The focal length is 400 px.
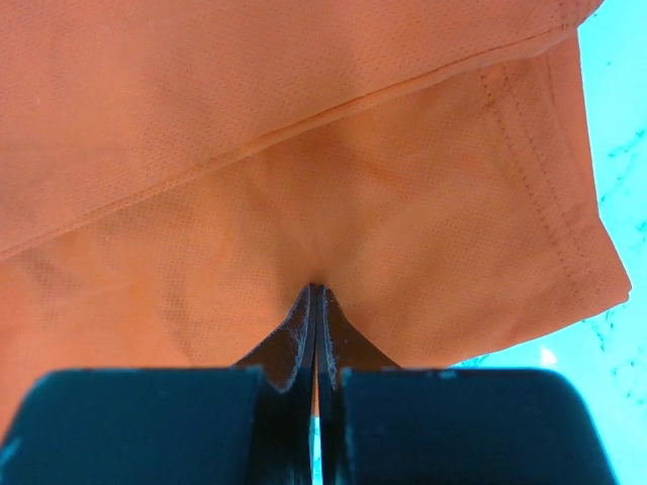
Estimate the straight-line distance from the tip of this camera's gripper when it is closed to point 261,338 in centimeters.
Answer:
2.6

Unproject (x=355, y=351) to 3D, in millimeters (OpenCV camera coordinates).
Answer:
(7, 24, 87)

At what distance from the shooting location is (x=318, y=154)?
5.20 inches

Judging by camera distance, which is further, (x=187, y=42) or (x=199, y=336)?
(x=199, y=336)

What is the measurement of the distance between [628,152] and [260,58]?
0.430 ft

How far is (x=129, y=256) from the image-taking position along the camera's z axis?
13.9cm

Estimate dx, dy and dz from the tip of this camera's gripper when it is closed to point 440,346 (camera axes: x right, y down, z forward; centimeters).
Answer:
(4.7, 1.8, 0.1)

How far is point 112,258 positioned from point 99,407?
0.398 feet

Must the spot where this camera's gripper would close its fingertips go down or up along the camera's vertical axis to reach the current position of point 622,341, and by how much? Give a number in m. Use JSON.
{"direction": "down", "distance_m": 0.021}

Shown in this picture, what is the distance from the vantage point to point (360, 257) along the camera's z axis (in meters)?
0.141

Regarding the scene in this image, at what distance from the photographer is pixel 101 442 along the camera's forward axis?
0.100 feet

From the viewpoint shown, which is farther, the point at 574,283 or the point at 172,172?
the point at 574,283

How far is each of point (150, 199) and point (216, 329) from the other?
0.053 metres

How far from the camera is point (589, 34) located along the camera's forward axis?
0.413 ft

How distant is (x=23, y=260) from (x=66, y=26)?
81mm

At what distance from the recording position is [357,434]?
0.101ft

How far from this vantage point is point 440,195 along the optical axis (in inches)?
5.34

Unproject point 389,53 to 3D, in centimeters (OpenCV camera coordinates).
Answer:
(2.0, -5.5, 11.3)

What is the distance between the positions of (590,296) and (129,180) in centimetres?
16.8

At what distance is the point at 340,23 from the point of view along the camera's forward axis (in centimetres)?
11.3

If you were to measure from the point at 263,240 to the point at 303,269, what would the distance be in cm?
1.8

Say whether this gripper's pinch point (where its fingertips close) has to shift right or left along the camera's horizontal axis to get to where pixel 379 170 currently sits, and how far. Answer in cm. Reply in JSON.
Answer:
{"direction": "right", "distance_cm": 2.1}

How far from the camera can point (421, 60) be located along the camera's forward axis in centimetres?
11.3

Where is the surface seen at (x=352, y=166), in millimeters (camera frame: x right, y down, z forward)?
(10, -26, 133)

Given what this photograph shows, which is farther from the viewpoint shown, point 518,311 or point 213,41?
point 518,311
